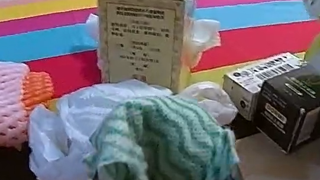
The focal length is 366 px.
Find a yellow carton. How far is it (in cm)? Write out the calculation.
Position in the image: (145, 33)
Endpoints: (99, 22), (187, 34)
Apparent size = sqrt((187 - 99)**2 + (34 - 22)**2) = 89 px
Physical size ~ 5.2 cm
Depth = focal length * physical size / apparent size = 366 * 5.2 / 89 = 21.4 cm
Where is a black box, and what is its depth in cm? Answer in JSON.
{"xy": [299, 105], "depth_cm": 22.2}
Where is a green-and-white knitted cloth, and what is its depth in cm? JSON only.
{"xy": [163, 140], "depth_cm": 10.2}
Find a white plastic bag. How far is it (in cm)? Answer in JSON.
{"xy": [64, 135], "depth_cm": 17.1}
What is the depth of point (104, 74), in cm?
22.7
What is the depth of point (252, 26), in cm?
41.4
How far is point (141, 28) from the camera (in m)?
0.208
